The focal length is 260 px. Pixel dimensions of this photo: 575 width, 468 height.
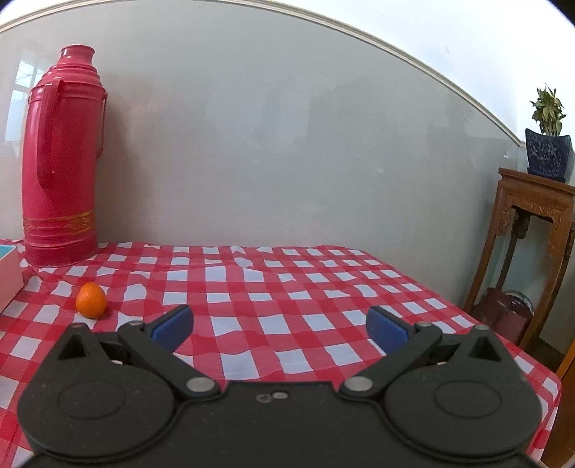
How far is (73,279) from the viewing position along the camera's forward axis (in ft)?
0.94

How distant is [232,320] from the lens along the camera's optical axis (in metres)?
0.28

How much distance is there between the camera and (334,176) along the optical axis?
22.35 inches

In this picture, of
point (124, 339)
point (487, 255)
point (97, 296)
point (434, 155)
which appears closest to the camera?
point (124, 339)

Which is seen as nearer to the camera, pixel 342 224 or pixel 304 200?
pixel 304 200

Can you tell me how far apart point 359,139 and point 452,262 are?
564 millimetres

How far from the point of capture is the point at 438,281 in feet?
2.59

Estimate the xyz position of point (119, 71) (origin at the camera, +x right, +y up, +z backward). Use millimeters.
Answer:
(-310, 334, -365)

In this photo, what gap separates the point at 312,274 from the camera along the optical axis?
0.44m

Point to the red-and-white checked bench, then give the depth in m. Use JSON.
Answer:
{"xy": [287, 288], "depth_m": 0.377}

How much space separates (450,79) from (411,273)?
646 millimetres

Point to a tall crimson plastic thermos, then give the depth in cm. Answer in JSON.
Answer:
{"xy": [59, 154], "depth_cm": 26.4}

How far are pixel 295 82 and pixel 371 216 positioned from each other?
1.181ft

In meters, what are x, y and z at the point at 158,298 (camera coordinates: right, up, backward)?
(-0.147, -0.065, -0.295)

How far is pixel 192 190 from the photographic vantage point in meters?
0.49

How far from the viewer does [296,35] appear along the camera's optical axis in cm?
44.7

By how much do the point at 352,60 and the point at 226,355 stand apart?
24.86 inches

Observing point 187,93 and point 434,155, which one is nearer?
point 187,93

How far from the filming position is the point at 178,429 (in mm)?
41
